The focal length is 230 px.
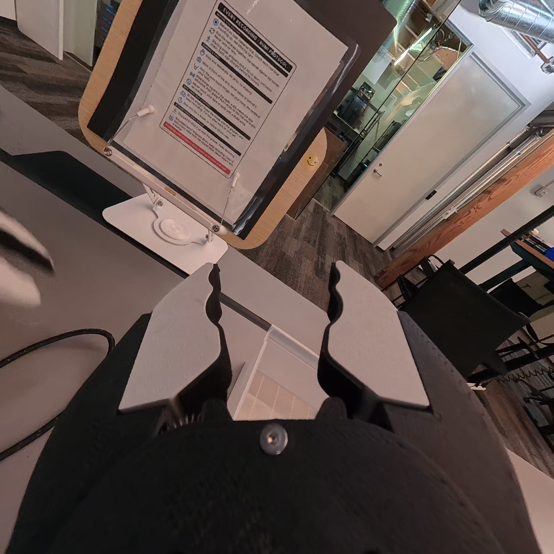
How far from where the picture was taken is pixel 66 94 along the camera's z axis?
1.928m

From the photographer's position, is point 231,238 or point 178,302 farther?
point 231,238

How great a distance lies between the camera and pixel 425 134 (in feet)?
10.304

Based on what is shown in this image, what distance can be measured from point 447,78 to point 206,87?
12.616ft

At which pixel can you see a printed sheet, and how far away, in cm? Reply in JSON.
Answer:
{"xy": [224, 90], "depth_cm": 33.4}

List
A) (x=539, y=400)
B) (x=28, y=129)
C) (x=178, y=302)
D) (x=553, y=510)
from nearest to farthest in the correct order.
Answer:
(x=178, y=302) → (x=28, y=129) → (x=553, y=510) → (x=539, y=400)

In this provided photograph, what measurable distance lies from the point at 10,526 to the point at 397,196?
4.314m

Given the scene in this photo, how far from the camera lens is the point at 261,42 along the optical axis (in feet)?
1.031

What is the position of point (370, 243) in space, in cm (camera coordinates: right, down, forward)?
(167.2, -60.7, 416.4)

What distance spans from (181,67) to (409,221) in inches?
162.86

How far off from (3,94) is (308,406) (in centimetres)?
90.3

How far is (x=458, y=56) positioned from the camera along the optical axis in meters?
2.739

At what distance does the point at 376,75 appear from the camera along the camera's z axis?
12.705 ft

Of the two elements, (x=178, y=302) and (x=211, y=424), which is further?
(x=178, y=302)

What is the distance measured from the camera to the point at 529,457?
7.431ft

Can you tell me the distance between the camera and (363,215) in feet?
12.854

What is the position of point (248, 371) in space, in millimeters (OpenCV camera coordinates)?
(-39, 131, 322)

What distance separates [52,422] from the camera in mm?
238
